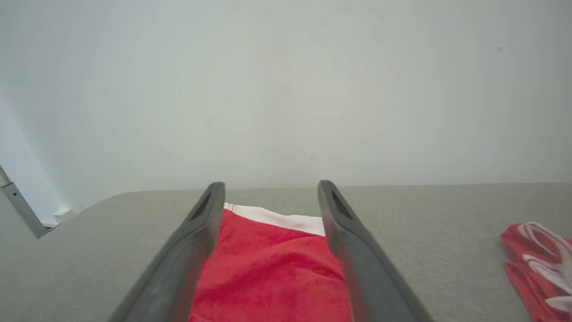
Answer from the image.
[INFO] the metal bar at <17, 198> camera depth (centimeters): 94.0
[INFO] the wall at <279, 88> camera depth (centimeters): 55.4
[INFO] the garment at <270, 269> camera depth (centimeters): 21.3
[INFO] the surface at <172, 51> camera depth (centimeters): 57.5
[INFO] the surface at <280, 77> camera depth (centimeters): 54.4
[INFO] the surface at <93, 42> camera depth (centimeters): 61.3
